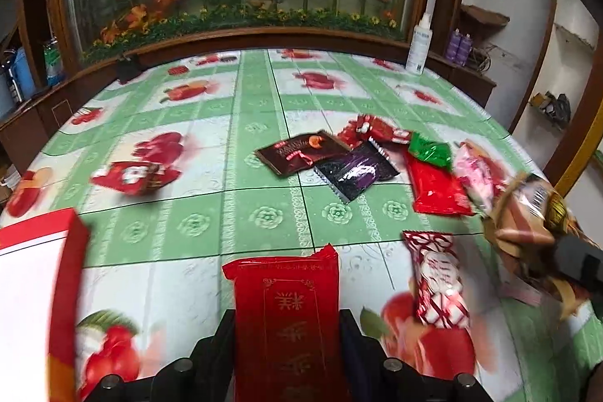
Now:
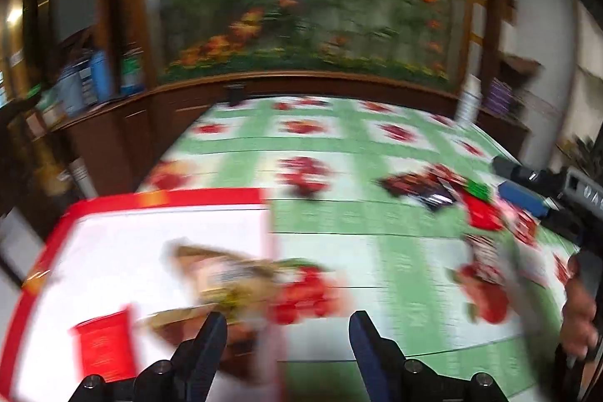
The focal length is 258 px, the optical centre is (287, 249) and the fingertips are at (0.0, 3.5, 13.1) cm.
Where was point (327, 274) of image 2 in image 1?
[134, 338]
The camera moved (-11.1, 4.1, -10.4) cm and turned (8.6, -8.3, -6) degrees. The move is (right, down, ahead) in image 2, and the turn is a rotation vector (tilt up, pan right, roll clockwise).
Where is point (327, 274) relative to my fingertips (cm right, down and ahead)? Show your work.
In image 1: (134, 338)
Lens distortion: too large to triangulate
Estimated depth ≈ 23.3 cm
Right of the camera = (x - centre x) × depth / focal length = (327 - 287) × 23.3 / 258 = 3.6 cm
Down from the camera = (y - centre y) × depth / focal length = (274 - 249) × 23.3 / 258 = 2.3 cm
Offset = (right, down, depth) - fingertips = (3.6, 2.3, 23.3) - (0.0, 3.5, 13.1) = (3.6, -1.2, 10.2) cm
Between the fingers? no
